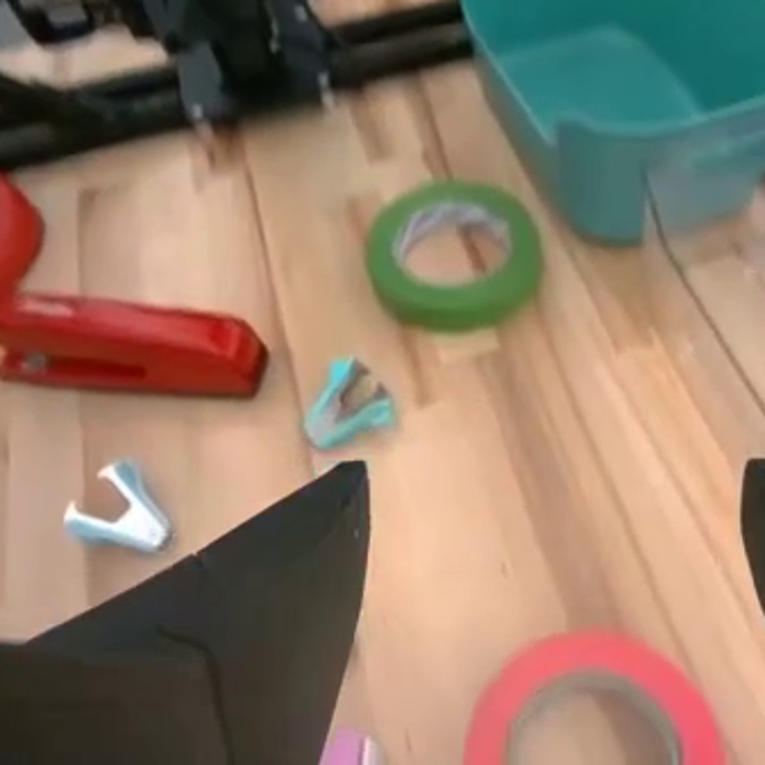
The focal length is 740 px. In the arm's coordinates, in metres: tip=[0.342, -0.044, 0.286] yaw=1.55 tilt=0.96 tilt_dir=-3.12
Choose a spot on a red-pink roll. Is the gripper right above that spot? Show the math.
Red-pink roll: pixel (591, 702)
Where the gripper would land: (548, 751)
Gap right in the image ≈ 0.023 m
Gap up in the image ≈ 0.022 m
Image right, in the arm's axes = (cos(yaw), sin(yaw)) = (cos(1.55), sin(1.55)) = (0.021, 1.000)
Image up, in the arm's axes = (-sin(yaw), cos(yaw)) = (-1.000, 0.021)
Move = gap right × image right + gap up × image up = 0.023 × (0.021, 1.000) + 0.022 × (-1.000, 0.021) = (-0.022, 0.023) m
Goal = tip + move = (0.342, -0.044) + (-0.022, 0.023) = (0.320, -0.021) m
Length of the move = √((-0.022)² + 0.023²) = 0.032 m
Lined up (within 0.02 m)? 0.032 ≥ 0.02, so no
